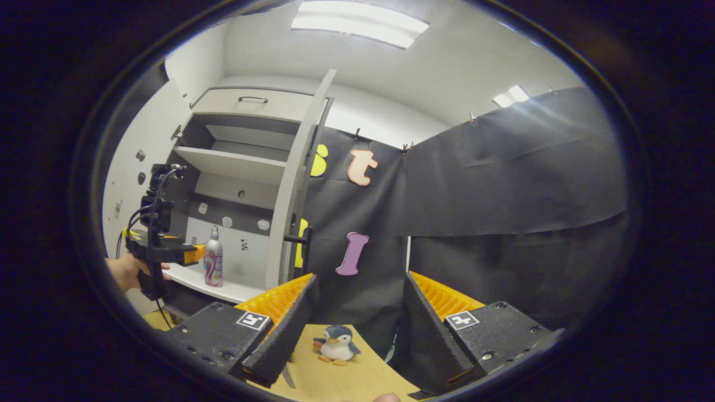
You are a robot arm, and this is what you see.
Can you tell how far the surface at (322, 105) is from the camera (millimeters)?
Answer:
547 mm
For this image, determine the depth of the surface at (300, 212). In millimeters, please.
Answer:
433 mm
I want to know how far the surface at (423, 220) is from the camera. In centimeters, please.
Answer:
92.5 cm
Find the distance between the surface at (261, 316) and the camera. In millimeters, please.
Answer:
64 mm
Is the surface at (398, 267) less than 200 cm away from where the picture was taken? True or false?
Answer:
true
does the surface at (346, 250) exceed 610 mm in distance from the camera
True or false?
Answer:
true
